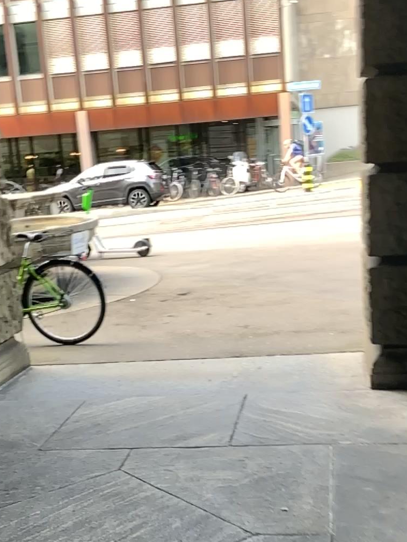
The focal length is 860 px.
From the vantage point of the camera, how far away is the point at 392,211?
4.86 m

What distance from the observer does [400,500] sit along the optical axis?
10.9 ft

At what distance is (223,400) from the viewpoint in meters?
4.87

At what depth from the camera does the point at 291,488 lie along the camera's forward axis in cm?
352

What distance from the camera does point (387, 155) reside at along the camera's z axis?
4793 mm

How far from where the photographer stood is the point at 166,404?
15.9 ft

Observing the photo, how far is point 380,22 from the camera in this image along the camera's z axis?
4.67 meters

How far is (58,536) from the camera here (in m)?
3.22

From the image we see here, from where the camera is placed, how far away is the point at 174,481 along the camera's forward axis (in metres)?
3.69
